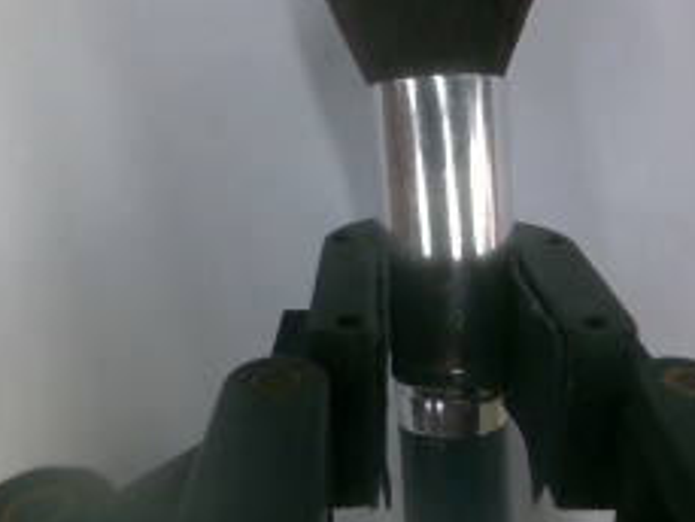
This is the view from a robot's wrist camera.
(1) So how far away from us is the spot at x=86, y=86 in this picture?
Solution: Approximately 12.6 cm
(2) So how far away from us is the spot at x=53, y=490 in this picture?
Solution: Approximately 6.2 cm
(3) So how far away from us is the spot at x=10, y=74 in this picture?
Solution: Approximately 12.7 cm
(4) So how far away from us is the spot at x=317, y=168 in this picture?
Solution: Approximately 12.4 cm
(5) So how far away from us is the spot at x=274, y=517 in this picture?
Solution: Approximately 5.1 cm
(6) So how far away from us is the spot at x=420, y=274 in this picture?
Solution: Approximately 7.8 cm
